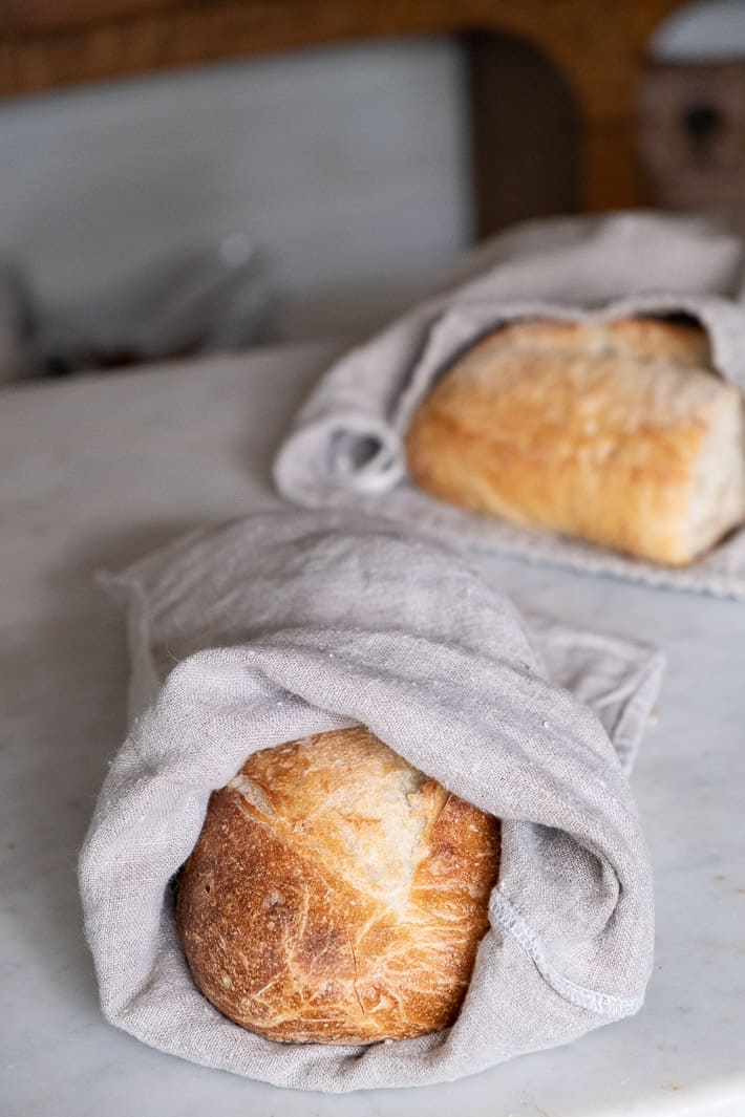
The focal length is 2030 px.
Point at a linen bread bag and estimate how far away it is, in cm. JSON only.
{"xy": [450, 756], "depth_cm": 84.1}
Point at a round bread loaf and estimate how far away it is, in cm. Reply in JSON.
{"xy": [338, 894], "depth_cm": 84.9}
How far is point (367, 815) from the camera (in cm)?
86.5
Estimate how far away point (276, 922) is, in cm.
84.7
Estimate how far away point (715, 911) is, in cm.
91.3
